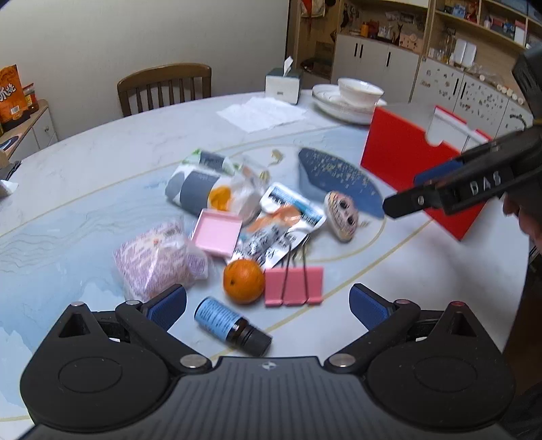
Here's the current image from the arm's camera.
### Looking at this photo, what's the depth of the blue label at x=230, y=325? (Unit: mm)
175 millimetres

### Looking at this photo, what's the depth of the pink tray at x=216, y=232? (Unit: mm)
247 millimetres

### Looking at this photo, what's the depth of the pink packet at x=156, y=262? (Unit: mm)
188 millimetres

### Looking at this photo, what's the depth of the point at x=183, y=62? (Unit: mm)
1007 millimetres

### Looking at this photo, what's the depth of the point at x=360, y=95? (Unit: mm)
488 millimetres

### Looking at this photo, what's the depth of the point at x=253, y=164? (Unit: mm)
377 millimetres

### Depth reading at the point at x=136, y=25? (Unit: mm)
751 millimetres

### Give me the range from the camera to the point at x=298, y=228. (Unit: mm)
268 millimetres

